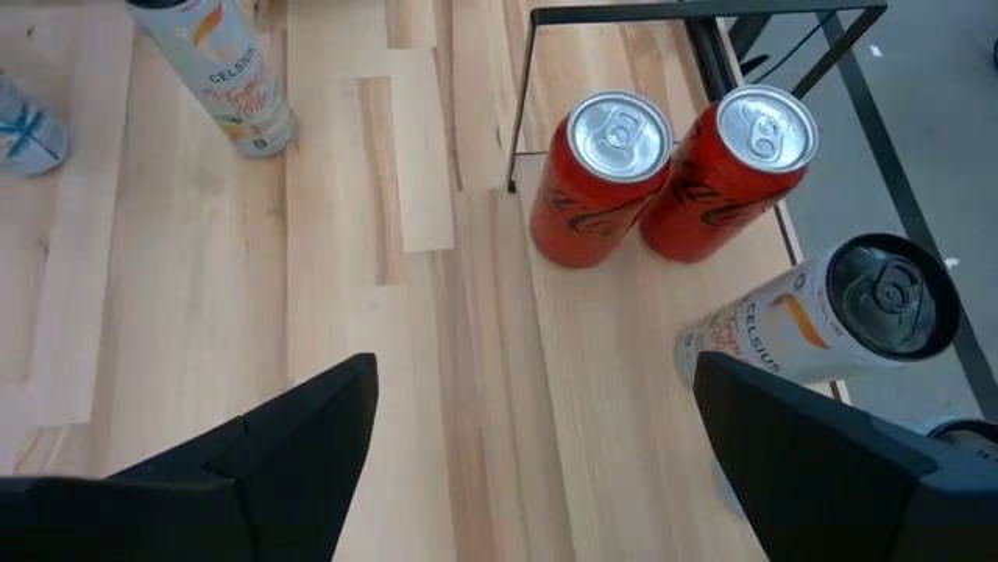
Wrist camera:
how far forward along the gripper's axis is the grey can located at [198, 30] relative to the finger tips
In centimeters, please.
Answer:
Around 24.2 cm to go.
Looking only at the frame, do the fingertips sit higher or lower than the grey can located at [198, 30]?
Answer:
In the frame, the fingertips appear lower than the grey can located at [198, 30].
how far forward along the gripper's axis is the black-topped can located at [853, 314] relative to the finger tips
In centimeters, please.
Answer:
Around 8.9 cm to go.
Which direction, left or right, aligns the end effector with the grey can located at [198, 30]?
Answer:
Confirmed: left.
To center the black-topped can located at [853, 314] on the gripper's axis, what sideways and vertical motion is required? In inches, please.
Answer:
You'd move 5.3 in to the right and 1.1 in down.
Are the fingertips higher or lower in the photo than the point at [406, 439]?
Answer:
In the photo, the fingertips appear higher than the point at [406, 439].
